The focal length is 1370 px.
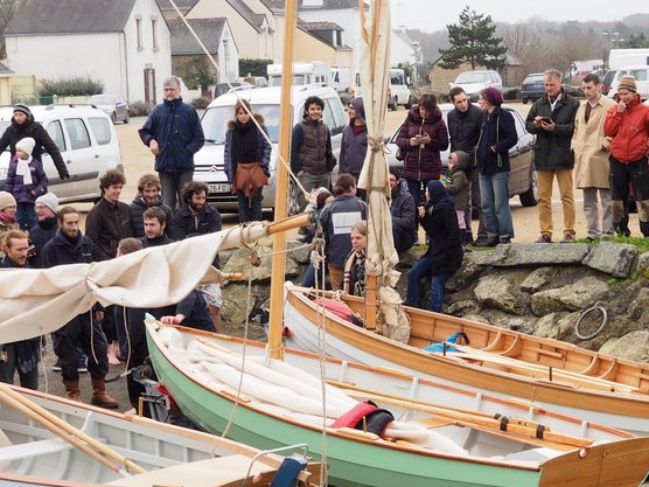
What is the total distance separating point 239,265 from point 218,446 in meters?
9.41

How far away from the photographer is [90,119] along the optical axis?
22.6 metres

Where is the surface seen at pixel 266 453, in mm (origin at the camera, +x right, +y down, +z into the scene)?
(-308, 1121, 7271)

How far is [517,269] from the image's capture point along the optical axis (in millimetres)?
15509

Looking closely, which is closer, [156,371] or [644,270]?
[156,371]

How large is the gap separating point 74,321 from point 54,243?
3.10ft

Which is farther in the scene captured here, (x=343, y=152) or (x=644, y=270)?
(x=343, y=152)

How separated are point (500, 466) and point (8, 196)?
278 inches

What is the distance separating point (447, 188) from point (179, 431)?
24.3 ft

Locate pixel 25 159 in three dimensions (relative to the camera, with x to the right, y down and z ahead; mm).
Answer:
(-3758, -1053, 17213)

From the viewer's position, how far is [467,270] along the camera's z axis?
51.8 feet

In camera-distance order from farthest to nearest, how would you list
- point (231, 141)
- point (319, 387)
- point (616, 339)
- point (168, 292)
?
1. point (231, 141)
2. point (616, 339)
3. point (319, 387)
4. point (168, 292)

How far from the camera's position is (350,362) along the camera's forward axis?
1194cm

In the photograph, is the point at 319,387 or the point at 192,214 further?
the point at 192,214

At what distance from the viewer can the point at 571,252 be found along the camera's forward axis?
1515cm

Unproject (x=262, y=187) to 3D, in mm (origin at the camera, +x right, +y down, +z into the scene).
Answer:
(-778, -693, 17099)

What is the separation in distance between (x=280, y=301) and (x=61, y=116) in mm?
11911

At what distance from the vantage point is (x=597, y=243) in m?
15.1

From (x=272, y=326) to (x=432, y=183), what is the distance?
11.9 feet

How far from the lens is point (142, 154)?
3348cm

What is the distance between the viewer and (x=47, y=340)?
15.2 m

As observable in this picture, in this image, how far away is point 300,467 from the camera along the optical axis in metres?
7.08

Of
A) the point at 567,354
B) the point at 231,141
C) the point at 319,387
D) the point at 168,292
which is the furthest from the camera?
the point at 231,141
